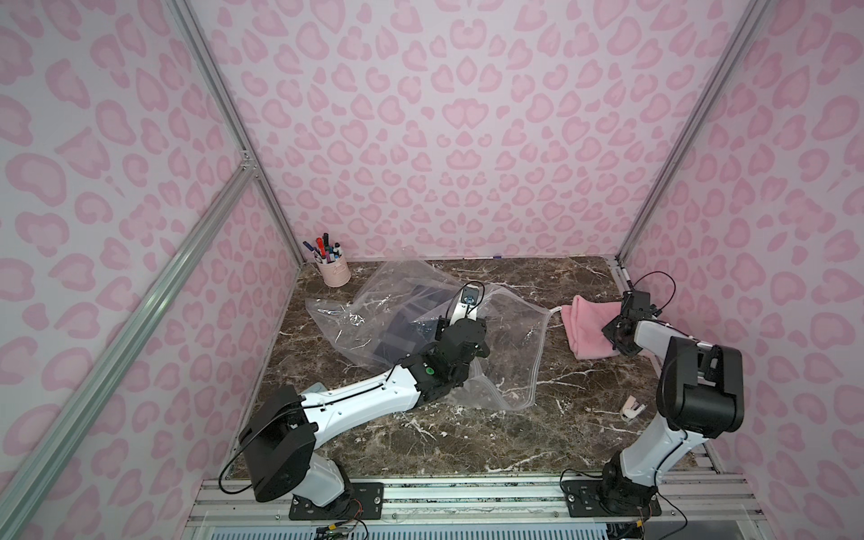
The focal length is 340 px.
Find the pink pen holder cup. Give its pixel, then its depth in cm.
(338, 272), 110.4 cm
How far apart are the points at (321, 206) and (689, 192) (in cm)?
109.8
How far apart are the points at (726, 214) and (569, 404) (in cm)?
61.2
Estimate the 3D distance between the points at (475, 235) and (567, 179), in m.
0.346
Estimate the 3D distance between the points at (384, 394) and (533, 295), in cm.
73.7
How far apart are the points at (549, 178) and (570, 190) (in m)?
0.088
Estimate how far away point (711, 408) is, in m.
0.488
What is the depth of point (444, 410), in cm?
88.7
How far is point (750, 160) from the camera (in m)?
0.759
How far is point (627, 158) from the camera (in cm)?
98.2
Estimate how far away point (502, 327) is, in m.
1.047
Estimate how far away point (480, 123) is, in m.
0.911
